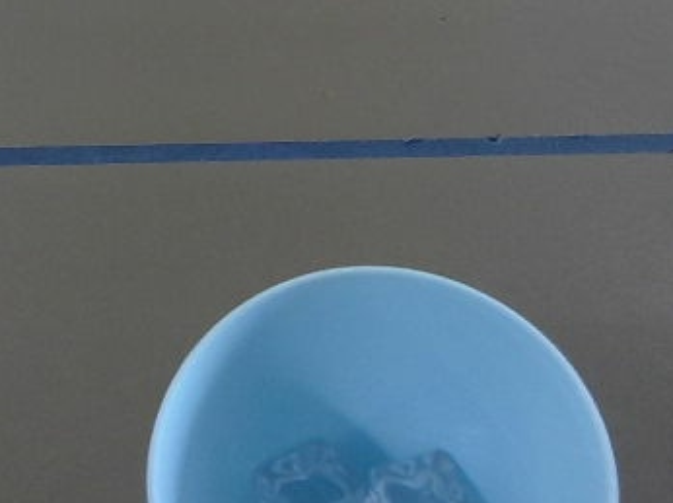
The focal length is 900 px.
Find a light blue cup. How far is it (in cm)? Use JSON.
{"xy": [395, 362], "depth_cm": 19.7}
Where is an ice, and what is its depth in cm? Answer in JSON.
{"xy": [308, 496], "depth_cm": 20.1}
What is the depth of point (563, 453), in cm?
17.7
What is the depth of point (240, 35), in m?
0.386
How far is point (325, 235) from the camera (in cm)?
30.1
